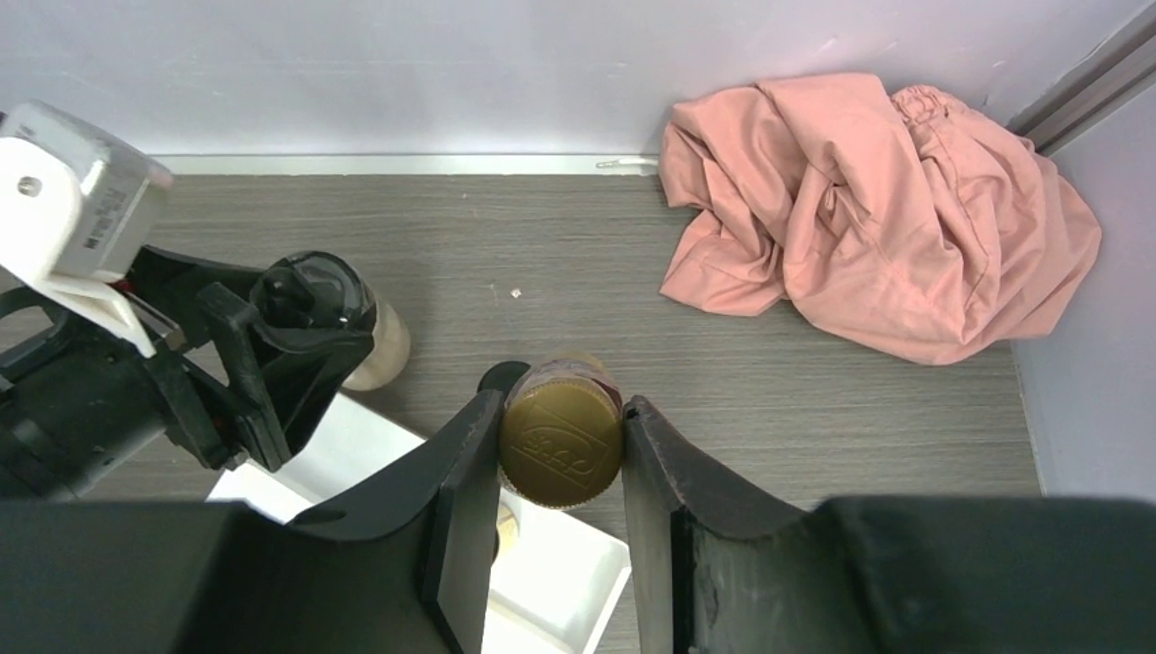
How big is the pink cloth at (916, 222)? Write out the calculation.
Actual size ≈ 32.0 cm
Edges: (659, 161), (1091, 264)
Size in the image = sqrt((1091 - 659)^2 + (264 - 161)^2) = 444 px
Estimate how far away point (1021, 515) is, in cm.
3.3
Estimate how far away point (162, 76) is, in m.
0.425
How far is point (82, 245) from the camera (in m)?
0.170
